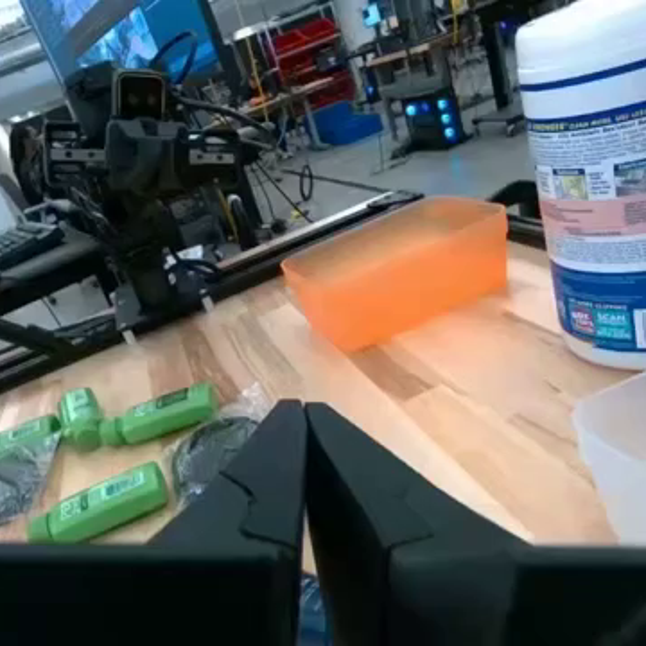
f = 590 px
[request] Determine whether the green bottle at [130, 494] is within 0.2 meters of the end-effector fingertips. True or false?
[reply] False
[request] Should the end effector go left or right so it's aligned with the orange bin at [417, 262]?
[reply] Right
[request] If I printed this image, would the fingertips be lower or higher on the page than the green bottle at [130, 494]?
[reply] Higher
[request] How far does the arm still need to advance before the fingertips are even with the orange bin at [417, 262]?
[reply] About 365 millimeters
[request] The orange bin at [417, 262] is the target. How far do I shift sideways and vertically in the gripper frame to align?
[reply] Right: 126 millimeters, down: 62 millimeters
